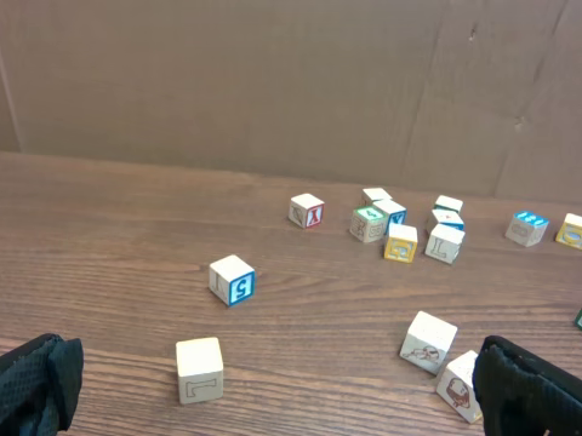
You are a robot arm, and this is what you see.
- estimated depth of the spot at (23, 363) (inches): 3
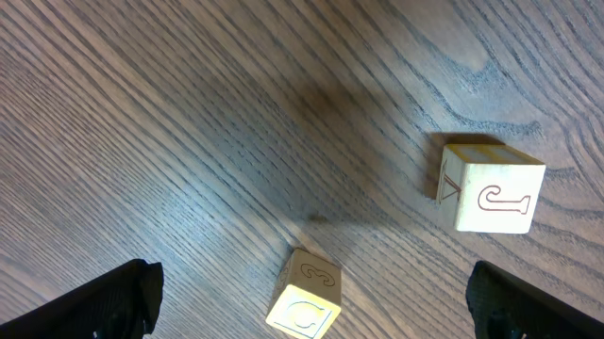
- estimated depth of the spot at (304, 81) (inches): 6
